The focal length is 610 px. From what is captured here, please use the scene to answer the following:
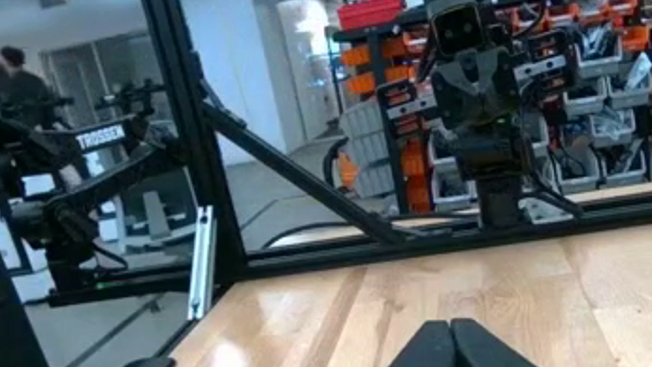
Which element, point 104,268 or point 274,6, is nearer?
point 104,268

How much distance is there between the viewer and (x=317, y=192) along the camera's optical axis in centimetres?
77.8

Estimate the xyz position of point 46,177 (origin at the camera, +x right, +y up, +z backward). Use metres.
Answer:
(-0.372, 0.005, -0.861)

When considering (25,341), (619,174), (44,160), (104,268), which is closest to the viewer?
(44,160)

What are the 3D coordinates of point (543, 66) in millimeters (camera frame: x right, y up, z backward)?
(203, 108, -563)

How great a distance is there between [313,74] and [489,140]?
441.0 centimetres

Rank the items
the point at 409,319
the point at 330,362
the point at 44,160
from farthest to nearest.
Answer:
1. the point at 44,160
2. the point at 409,319
3. the point at 330,362

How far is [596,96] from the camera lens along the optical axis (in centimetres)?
213.3

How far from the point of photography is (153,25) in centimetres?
76.3

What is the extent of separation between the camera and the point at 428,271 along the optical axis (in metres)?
0.706

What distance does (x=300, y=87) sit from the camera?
5044mm

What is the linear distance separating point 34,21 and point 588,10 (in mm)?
4364

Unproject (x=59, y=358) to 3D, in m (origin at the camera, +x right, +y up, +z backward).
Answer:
(-1.239, -0.824, -2.914)

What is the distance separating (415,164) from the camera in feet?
9.094

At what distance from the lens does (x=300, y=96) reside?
16.551 feet

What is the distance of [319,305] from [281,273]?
14.3 centimetres

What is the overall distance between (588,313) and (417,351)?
48.7cm

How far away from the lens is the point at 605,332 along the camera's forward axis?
1.560 feet

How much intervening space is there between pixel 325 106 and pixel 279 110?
36.5cm

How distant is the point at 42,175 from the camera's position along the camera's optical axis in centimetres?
85.4

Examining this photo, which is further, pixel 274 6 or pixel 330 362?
pixel 274 6

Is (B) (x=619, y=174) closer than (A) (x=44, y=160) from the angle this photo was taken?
No

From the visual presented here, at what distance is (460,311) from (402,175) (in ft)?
7.282
